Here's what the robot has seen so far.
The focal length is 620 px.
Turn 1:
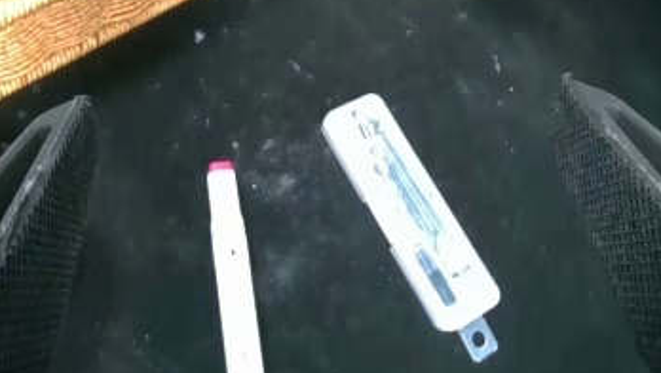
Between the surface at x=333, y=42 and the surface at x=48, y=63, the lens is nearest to the surface at x=48, y=63.
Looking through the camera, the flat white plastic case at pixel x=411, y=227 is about 12.6 inches away.
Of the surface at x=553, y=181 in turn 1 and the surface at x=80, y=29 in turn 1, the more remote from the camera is the surface at x=553, y=181 in turn 1.
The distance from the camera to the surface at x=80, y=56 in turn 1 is 12.2 inches.
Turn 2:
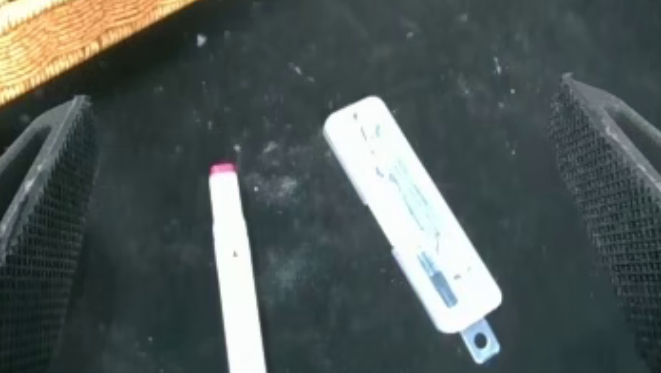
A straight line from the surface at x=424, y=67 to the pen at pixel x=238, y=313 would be 7.1 inches long.
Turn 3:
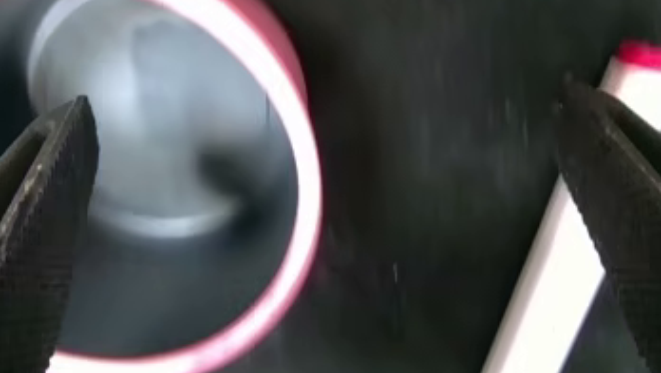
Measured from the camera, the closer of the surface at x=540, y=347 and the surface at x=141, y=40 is the surface at x=141, y=40.
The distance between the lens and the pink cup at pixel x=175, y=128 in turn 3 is 6.5 inches.
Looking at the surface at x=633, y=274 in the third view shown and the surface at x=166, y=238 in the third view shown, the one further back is the surface at x=166, y=238 in the third view shown.
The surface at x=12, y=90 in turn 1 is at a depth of 11.5 inches.
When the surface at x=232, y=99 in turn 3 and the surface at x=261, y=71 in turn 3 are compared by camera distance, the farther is the surface at x=232, y=99 in turn 3.
